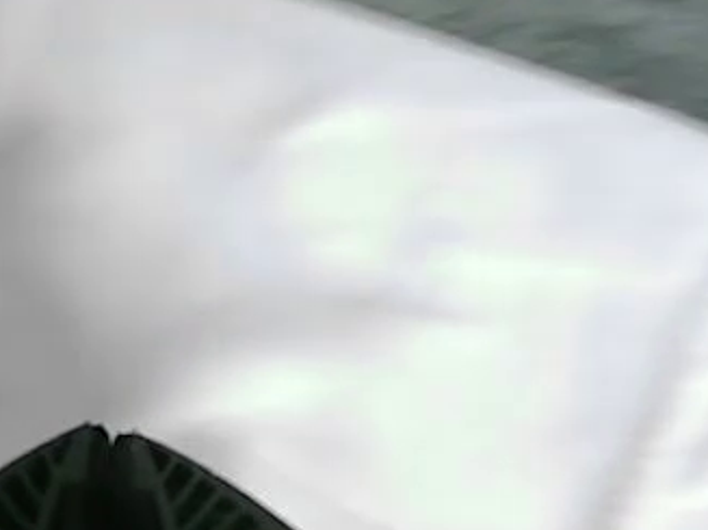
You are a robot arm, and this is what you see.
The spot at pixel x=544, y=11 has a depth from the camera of 20.7 centimetres.
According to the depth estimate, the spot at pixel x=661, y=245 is 19.5 centimetres from the camera.
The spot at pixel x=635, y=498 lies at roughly 18.4 centimetres from the camera.
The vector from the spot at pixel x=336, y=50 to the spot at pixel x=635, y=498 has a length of 10.2 centimetres.
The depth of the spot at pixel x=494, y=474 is 18.3 centimetres.
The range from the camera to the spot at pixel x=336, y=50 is 20.2 centimetres.
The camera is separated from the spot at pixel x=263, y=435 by 18.1 centimetres.
